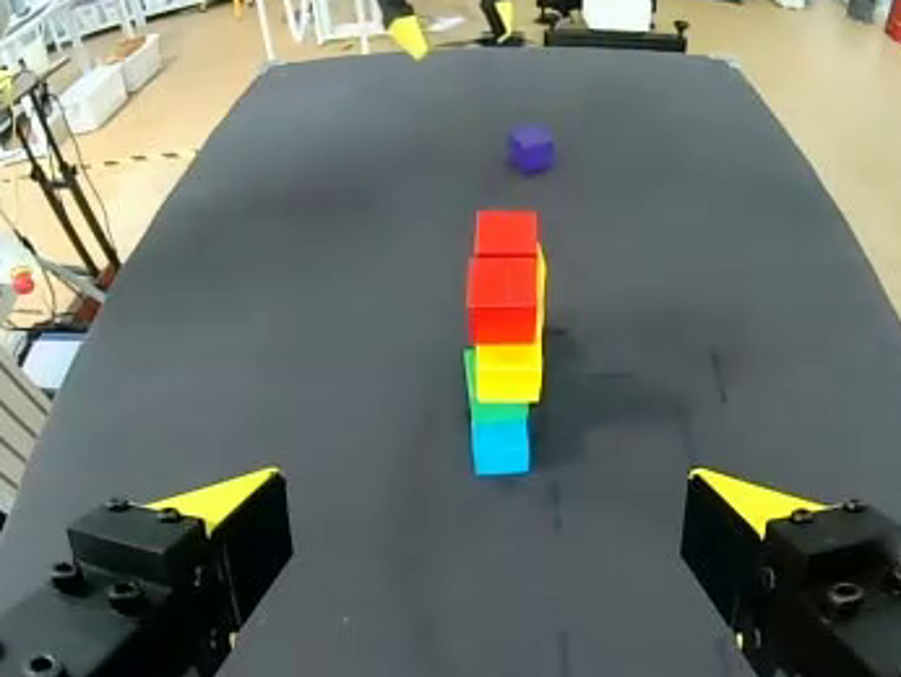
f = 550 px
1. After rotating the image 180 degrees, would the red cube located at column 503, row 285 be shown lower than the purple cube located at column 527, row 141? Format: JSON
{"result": "no"}
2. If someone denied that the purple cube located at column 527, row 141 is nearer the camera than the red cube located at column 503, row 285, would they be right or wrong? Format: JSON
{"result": "right"}
